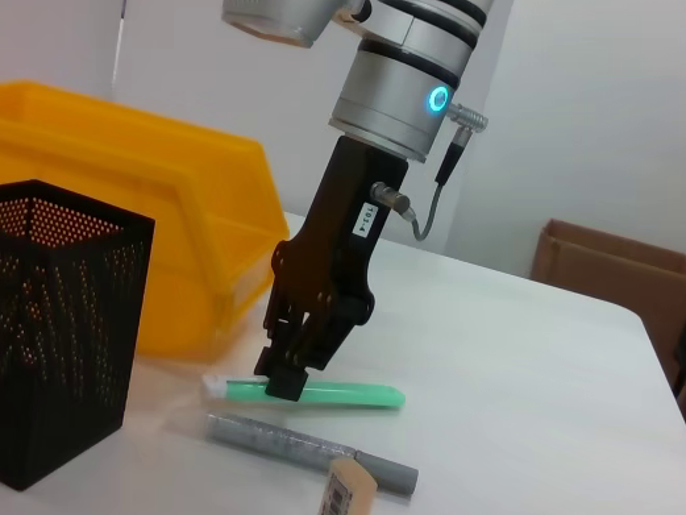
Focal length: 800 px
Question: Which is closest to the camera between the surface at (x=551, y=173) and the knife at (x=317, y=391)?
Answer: Of the knife at (x=317, y=391) and the surface at (x=551, y=173), the one nearer the lens is the knife at (x=317, y=391).

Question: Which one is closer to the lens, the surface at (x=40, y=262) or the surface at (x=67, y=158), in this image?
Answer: Looking at the surface at (x=40, y=262) and the surface at (x=67, y=158), what sits nearer the lens is the surface at (x=40, y=262).

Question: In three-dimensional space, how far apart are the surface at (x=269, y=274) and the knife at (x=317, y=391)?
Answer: The vector from the surface at (x=269, y=274) to the knife at (x=317, y=391) has a length of 11.7 cm.

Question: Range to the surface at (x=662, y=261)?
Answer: Relative to the camera, the surface at (x=662, y=261) sits at a depth of 272.9 cm.

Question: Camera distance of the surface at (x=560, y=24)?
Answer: Looking through the camera, the surface at (x=560, y=24) is about 261.3 cm away.

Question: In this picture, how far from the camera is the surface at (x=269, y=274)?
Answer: The camera is separated from the surface at (x=269, y=274) by 54.9 cm.

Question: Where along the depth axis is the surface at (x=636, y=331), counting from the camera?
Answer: Measured from the camera, the surface at (x=636, y=331) is 73.8 cm away.

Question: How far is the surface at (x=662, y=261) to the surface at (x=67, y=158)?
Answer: The estimated distance from the surface at (x=67, y=158) to the surface at (x=662, y=261) is 259.9 cm.

